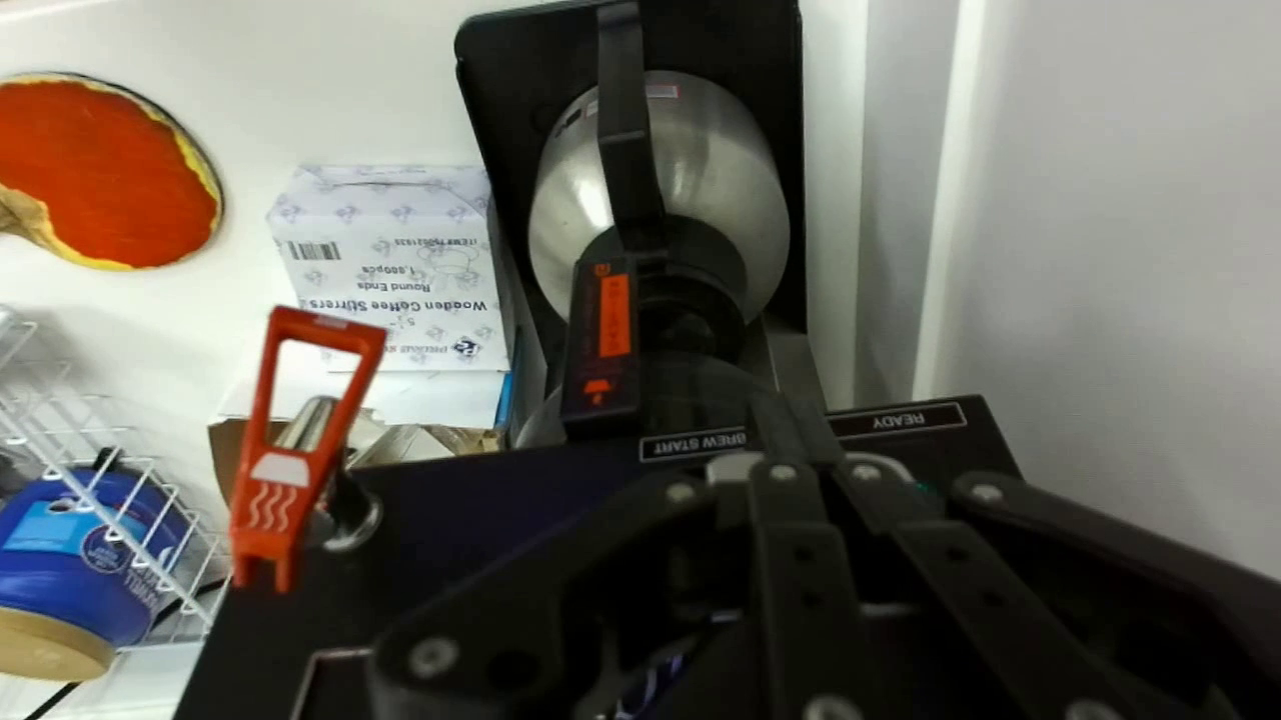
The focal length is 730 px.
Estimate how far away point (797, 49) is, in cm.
46.0
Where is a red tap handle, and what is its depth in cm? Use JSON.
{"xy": [282, 473], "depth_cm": 16.6}
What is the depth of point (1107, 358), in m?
0.29
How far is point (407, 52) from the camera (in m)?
0.47
